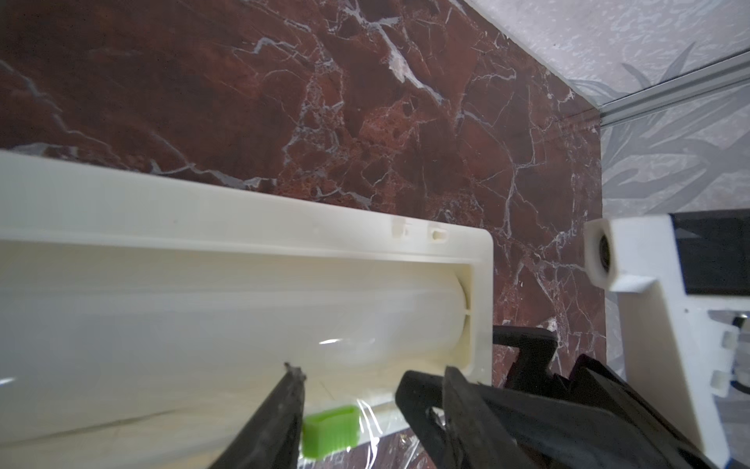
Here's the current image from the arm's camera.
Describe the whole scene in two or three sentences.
A long, pale plastic container with a rounded trough-like interior and a small bright green piece on its near edge lies on a dark reddish-brown surface with white veins. Black gripper fingers reach in from the bottom of the view, and a white and black device is at the right. Beyond the surface, a pale area with a grey leaf-like pattern can be seen.

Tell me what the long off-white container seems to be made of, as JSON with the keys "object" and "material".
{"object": "long off-white container", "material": "plastic"}

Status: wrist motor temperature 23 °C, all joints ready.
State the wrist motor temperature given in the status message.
The wrist motor temperature is 23 °C.

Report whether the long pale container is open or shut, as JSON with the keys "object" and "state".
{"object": "long pale container", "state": "open"}

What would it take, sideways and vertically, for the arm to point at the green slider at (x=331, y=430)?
15 mm left and 15 mm down, then it's aligned.

